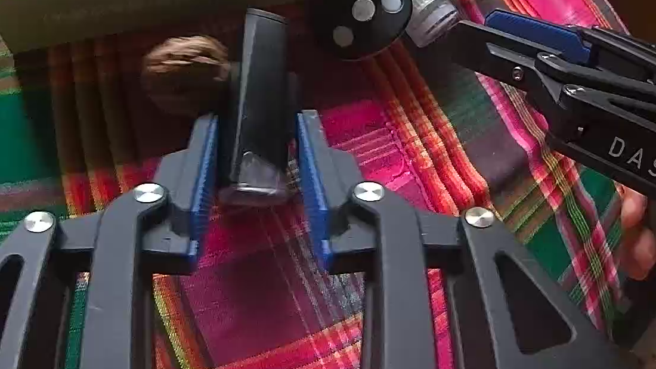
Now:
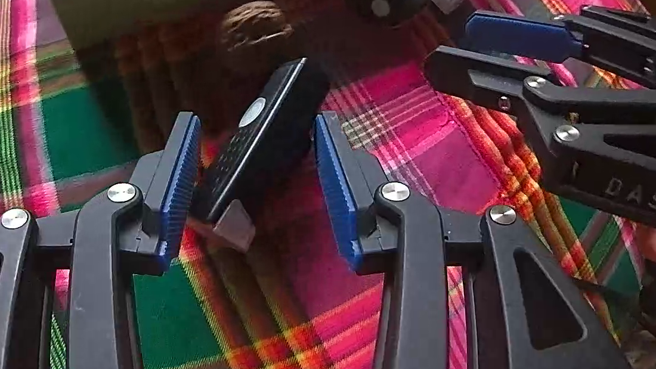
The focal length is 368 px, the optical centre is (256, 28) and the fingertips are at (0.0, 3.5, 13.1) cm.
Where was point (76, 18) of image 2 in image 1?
[12, 22]
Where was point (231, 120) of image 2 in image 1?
[149, 151]
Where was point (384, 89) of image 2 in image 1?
[339, 128]
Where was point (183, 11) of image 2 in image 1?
[132, 23]
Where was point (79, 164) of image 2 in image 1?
[1, 172]
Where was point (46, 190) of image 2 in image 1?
out of view
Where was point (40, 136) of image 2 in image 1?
out of view
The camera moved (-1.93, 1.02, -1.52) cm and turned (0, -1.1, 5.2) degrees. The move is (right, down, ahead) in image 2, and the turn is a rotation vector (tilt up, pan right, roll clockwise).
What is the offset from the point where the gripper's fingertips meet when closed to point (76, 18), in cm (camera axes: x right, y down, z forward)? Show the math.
In image 1: (12, 22)
Lens distortion: too large to triangulate
Depth ≈ 13.4 cm
Right of the camera ≈ -7.2 cm
Down from the camera ≈ -0.4 cm
Offset = (right, down, depth) − fingertips = (-7.2, -0.4, 13.4) − (0.0, 3.5, 13.1) = (-7.2, -3.9, 0.3) cm
Would closing now pinch that exact spot? no
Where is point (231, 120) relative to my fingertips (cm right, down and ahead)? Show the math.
In image 1: (149, 151)
Lens distortion: too large to triangulate
Depth ≈ 13.8 cm
Right of the camera = (x − centre x) × depth ÷ focal length = (231 − 256) × 13.8 ÷ 368 = -0.9 cm
Down from the camera = (y − centre y) × depth ÷ focal length = (120 − 28) × 13.8 ÷ 368 = 3.5 cm
Offset = (right, down, depth) − fingertips = (-0.9, 3.5, 13.8) − (0.0, 3.5, 13.1) = (-0.9, 0.0, 0.7) cm
Would closing now pinch that exact spot? maybe
